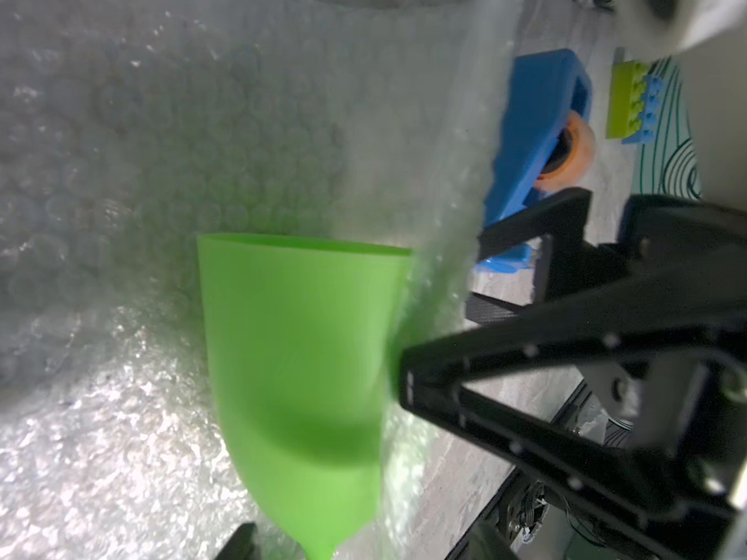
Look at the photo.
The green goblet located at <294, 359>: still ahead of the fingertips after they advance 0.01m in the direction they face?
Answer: Yes.
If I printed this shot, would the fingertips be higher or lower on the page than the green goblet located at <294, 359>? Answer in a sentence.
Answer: The fingertips are lower in the shot.
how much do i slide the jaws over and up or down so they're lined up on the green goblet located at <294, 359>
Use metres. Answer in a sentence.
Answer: Lining up the fingers on the green goblet located at <294, 359> means moving them 0.018m left and 0.037m up.
